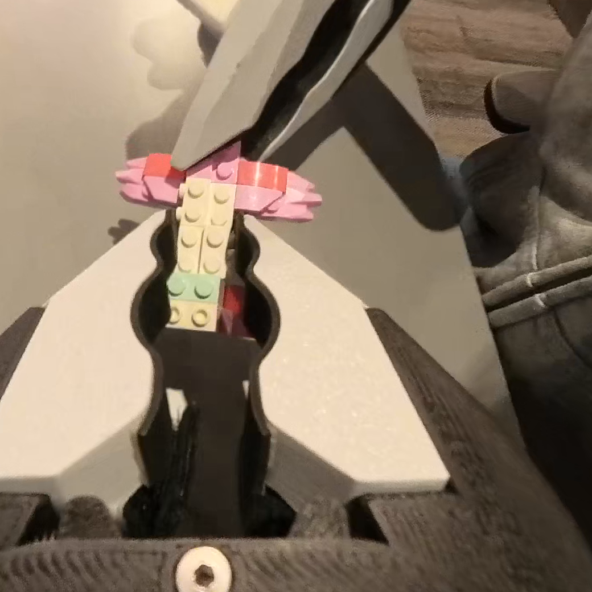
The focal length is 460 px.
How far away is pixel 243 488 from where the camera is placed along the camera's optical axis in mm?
162

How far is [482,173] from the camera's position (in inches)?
12.36

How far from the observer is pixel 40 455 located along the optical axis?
0.204 ft

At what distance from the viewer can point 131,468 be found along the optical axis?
67 mm

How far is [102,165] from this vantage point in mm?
191

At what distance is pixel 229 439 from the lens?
16.6cm

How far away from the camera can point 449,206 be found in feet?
0.807

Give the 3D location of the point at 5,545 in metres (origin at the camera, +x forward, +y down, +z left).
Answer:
(0.052, 0.031, 0.036)

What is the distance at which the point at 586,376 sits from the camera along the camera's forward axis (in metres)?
0.201

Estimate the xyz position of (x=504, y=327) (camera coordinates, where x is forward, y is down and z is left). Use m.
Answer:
(0.224, 0.012, -0.087)

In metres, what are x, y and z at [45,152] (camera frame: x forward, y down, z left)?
(0.183, -0.064, 0.112)

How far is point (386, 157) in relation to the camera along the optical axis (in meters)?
0.247

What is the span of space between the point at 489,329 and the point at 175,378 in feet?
0.459
